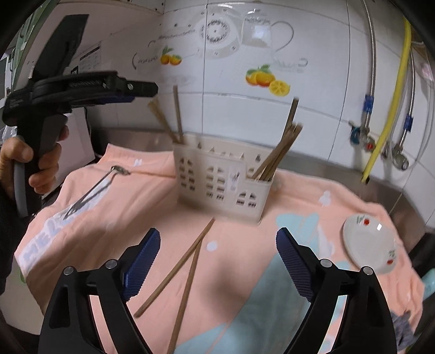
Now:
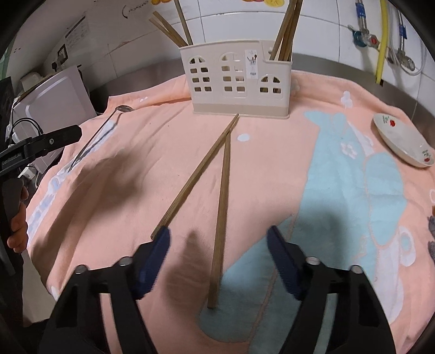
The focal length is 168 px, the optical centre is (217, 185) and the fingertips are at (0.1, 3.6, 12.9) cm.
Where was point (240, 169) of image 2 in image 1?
[201, 279]
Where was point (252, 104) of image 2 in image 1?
[228, 210]
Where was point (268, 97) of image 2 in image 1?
[243, 208]
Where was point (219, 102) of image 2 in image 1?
[200, 201]
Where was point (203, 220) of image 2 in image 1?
[168, 313]
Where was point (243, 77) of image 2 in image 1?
[224, 189]
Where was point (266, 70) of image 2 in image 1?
[246, 187]
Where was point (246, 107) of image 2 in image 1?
[222, 212]
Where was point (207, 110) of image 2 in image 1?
[189, 205]
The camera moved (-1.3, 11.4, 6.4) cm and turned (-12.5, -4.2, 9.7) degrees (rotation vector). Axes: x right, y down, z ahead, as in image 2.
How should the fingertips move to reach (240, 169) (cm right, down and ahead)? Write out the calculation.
In image 1: (201, 279)
Lens distortion: too large to triangulate
Estimated depth ~ 19.6 cm
Right of the camera = (x - centre x) * depth / focal length = (240 - 217) * 19.6 / 168 = 2.7 cm
Down from the camera = (y - centre y) * depth / focal length = (169 - 185) * 19.6 / 168 = -1.9 cm
From the fingertips = (right, down, depth) - fingertips = (2.7, -1.9, 19.6) - (0.1, 3.6, 12.9) = (2.6, -5.5, 6.7) cm
Would the fingertips close on that exact spot? no
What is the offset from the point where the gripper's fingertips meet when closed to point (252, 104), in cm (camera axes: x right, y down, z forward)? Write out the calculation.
In image 1: (228, 210)
Lens distortion: too large to triangulate
Estimated depth ~ 26.4 cm
Right of the camera ~ 6.3 cm
Down from the camera ~ -14.1 cm
From the fingertips = (right, down, depth) - fingertips = (6.3, -14.1, 26.4) - (0.1, 3.6, 12.9) = (6.2, -17.7, 13.5) cm
Would the fingertips close on that exact spot? no
